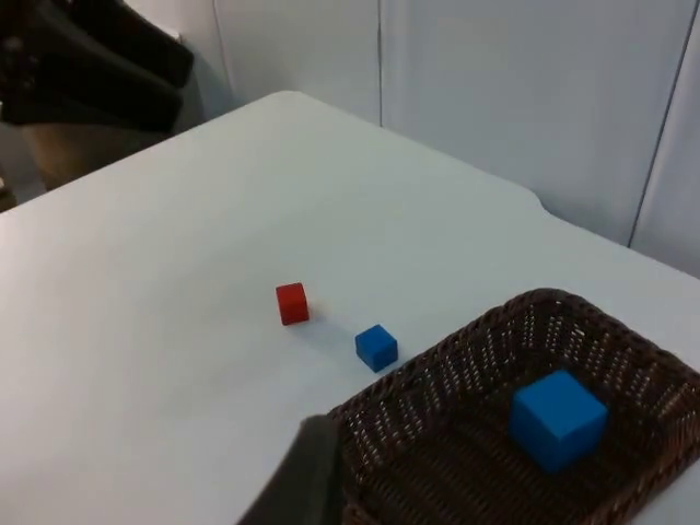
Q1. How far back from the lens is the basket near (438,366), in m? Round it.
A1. 0.56

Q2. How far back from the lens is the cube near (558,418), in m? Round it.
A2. 0.51

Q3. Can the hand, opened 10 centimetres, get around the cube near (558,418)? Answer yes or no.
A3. Yes.

